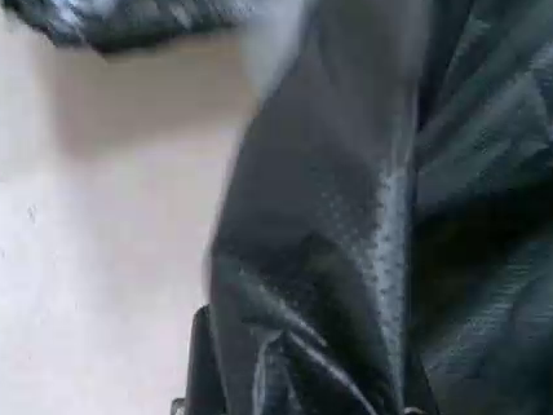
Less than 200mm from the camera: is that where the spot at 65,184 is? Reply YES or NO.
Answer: NO.
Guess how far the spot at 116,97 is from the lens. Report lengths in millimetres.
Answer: 450mm.
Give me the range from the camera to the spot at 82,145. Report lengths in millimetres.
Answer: 451mm.
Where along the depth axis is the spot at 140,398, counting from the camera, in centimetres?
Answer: 54.5cm.
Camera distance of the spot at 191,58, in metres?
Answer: 0.461m.
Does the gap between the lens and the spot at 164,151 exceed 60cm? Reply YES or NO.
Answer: NO.
